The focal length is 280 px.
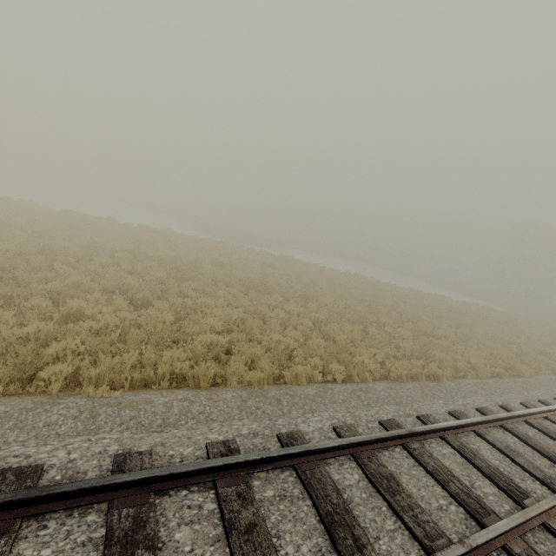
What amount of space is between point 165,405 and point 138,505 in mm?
1770

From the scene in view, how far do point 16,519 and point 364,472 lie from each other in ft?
12.8

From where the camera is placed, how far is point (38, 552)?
232 centimetres

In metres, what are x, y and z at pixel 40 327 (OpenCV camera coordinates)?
(-4.82, 1.01, 5.64)

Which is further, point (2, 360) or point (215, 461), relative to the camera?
point (2, 360)

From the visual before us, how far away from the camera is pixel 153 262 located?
13.2 meters

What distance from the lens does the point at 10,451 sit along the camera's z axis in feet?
10.1

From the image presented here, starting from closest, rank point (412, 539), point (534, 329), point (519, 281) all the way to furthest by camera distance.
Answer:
point (412, 539) < point (534, 329) < point (519, 281)

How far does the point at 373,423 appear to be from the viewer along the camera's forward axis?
5160 millimetres

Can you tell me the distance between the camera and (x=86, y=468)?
308 centimetres

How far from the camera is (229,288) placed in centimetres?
1238

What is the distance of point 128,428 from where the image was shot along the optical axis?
154 inches

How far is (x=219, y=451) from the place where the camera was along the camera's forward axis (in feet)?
12.0

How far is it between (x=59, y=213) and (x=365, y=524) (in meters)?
25.1

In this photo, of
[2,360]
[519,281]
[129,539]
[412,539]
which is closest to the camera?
[129,539]

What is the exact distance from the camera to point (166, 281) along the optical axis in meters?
11.5

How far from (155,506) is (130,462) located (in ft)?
2.05

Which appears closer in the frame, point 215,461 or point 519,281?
point 215,461

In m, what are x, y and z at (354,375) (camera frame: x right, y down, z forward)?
(2.03, 2.62, 7.44)

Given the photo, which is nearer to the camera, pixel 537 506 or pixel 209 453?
pixel 209 453
